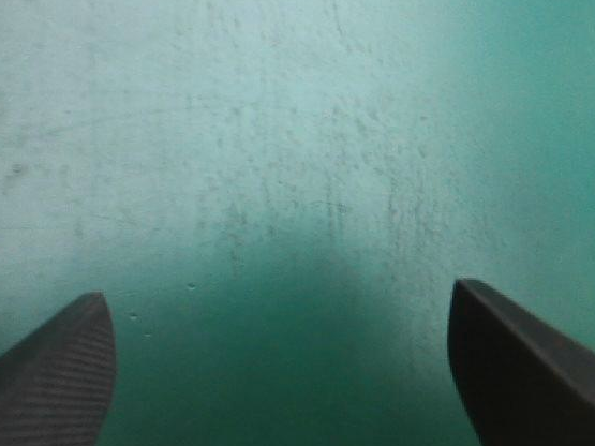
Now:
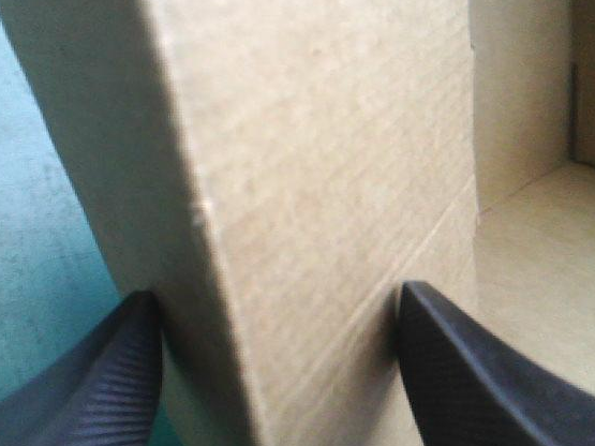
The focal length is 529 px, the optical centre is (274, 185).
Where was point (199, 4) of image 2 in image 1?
out of view
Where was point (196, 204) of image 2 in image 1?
out of view
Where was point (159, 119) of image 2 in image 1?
out of view
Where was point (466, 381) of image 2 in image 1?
on the gripper
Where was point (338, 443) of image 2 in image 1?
out of view
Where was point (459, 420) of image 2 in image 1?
on the gripper
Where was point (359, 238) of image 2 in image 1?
out of view
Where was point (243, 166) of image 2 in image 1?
out of view
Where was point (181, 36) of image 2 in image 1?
out of view
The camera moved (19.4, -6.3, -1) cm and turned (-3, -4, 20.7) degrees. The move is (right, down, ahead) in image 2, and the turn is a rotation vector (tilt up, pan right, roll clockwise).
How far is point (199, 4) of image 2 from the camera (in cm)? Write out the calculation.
In image 1: out of view, so can't triangulate
Depth by eye ≈ 7.2 cm
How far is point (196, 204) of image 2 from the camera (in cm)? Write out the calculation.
In image 1: out of view, so can't triangulate
Depth by eye ≈ 7.8 cm
